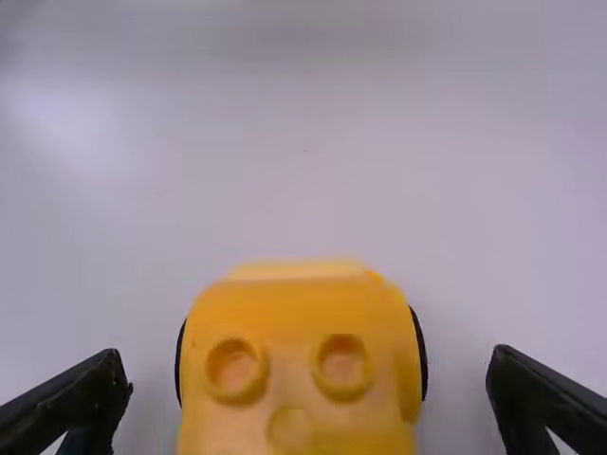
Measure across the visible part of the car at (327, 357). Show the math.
Actual span ≈ 5.4 cm
Endpoints: (180, 357), (419, 357)
Span in the image = 419 − 180 = 239 px
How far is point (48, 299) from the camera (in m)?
0.13
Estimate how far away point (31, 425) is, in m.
0.06
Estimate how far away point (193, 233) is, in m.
0.15
